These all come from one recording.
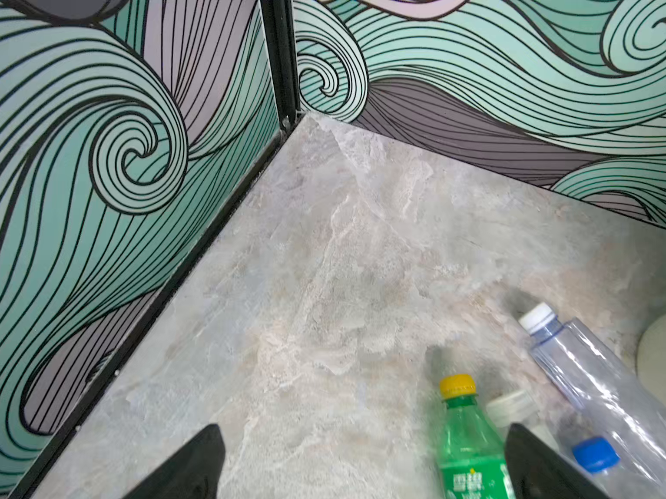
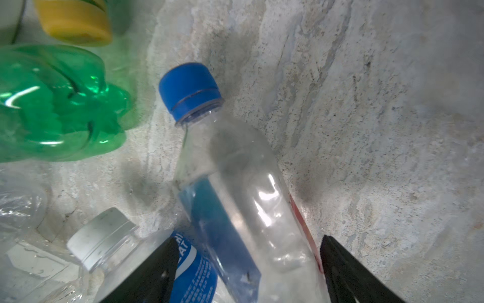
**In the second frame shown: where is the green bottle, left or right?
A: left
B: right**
A

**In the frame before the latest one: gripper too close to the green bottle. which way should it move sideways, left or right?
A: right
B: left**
B

